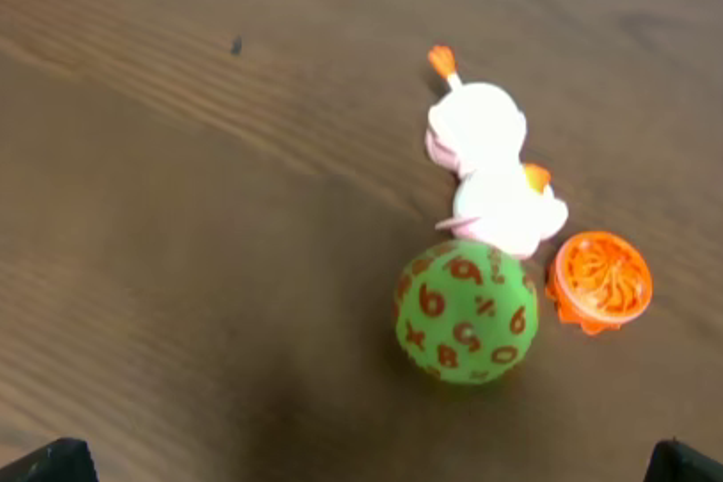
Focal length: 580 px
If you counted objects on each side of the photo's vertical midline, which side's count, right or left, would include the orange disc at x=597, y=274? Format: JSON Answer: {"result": "right"}
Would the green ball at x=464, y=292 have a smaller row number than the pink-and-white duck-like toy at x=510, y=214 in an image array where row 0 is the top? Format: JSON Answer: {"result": "no"}
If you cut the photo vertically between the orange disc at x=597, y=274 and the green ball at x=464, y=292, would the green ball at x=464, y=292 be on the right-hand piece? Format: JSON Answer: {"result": "no"}
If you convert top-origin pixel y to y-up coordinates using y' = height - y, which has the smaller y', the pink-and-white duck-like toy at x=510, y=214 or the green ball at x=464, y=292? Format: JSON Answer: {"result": "the green ball"}
